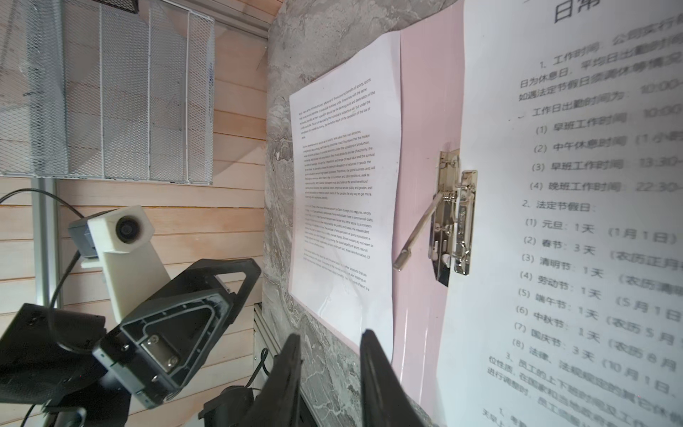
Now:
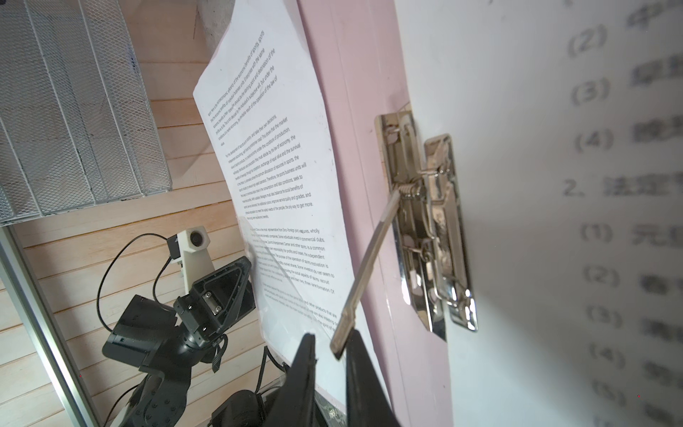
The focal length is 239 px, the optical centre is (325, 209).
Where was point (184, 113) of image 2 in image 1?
[233, 125]
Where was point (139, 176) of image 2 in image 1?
[186, 166]
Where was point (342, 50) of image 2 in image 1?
[423, 107]
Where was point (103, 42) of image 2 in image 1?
[193, 56]
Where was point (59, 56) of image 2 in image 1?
[156, 58]
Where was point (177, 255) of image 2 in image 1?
moved
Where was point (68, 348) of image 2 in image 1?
hidden
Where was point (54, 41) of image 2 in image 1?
[157, 46]
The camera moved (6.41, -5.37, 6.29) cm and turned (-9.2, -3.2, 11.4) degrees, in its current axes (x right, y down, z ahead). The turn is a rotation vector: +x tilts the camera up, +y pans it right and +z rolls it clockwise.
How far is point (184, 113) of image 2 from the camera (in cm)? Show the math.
In image 1: (233, 125)
Lens distortion: small
With the camera's turn undone = (233, 125) rotated by (9.2, 3.2, -11.4) degrees = (223, 102)
Parallax in x = 223 - 184 = 39 px
Pixels from centre = 223 - 325 = -102 px
Depth = (focal length * move right - pixels from centre * move ahead) / parallax = (239 * 6.41 - (-102) * 6.29) / 39 = (1531.99 - (-641.58)) / 39 = 2173.57 / 39 = 55.7 cm
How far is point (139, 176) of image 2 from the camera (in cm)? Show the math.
In image 1: (186, 166)
Lens distortion: small
With the camera's turn undone = (186, 166) rotated by (9.2, 3.2, -11.4) degrees = (190, 155)
Parallax in x = 190 - 139 = 51 px
Pixels from centre = 190 - 325 = -135 px
Depth = (focal length * move right - pixels from centre * move ahead) / parallax = (239 * 6.41 - (-135) * 6.29) / 51 = (1531.99 - (-849.15)) / 51 = 2381.14 / 51 = 46.7 cm
